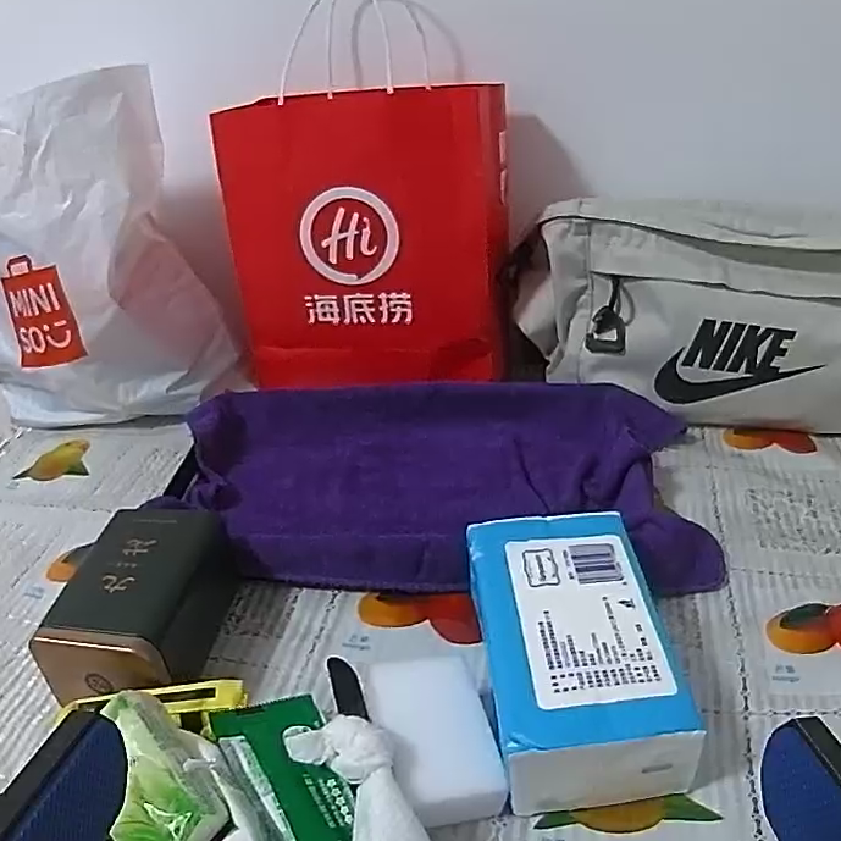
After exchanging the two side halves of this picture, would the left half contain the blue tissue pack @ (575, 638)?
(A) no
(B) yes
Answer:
B
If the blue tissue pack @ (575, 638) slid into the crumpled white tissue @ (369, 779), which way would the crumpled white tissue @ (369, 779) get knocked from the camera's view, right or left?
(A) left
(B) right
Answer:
A
